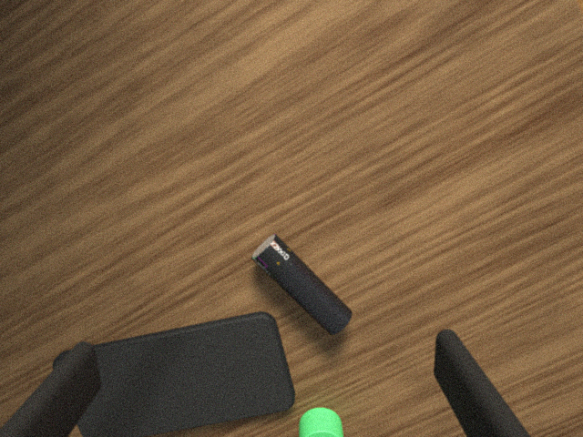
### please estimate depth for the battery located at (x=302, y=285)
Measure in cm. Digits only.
24.4

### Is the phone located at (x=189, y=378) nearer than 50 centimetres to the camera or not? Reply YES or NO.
YES

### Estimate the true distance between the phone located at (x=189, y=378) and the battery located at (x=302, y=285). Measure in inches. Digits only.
4.2

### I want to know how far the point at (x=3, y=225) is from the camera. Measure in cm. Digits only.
25.8

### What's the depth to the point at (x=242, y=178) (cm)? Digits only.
24.8

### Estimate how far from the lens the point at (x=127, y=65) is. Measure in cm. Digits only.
23.2

